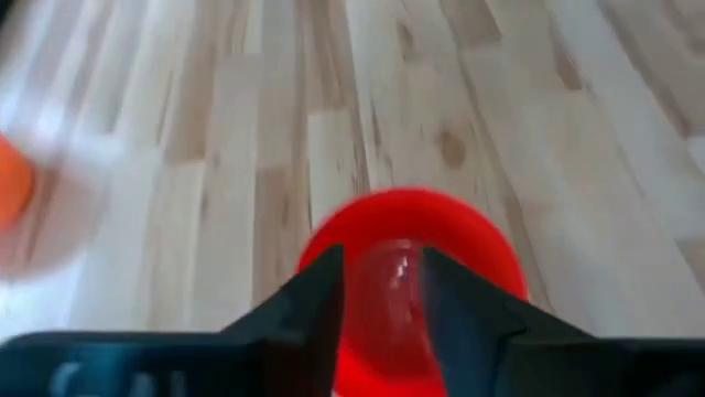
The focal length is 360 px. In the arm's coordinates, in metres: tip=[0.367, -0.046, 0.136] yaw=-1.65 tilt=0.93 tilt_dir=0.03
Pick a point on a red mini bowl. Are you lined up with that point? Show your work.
Red mini bowl: pixel (416, 215)
Going straight down, the gripper lands at: (402, 343)
Offset right in the picture ≈ 0.015 m
Offset up in the picture ≈ 0.068 m
Picture right, in the arm's axes = (cos(yaw), sin(yaw)) = (cos(-1.65), sin(-1.65)) = (-0.079, -0.997)
Picture up, in the arm's axes = (-sin(yaw), cos(yaw)) = (0.997, -0.079)
Move = offset right · picture right + offset up · picture up = 0.015 · (-0.079, -0.997) + 0.068 · (0.997, -0.079) = (0.067, -0.020) m
New position = tip + move = (0.367, -0.046) + (0.067, -0.020) = (0.434, -0.066) m
Length of the move = √(0.067² + (-0.020)²) = 0.070 m
Lined up (within 0.02 m)? 0.070 ≥ 0.02, so no
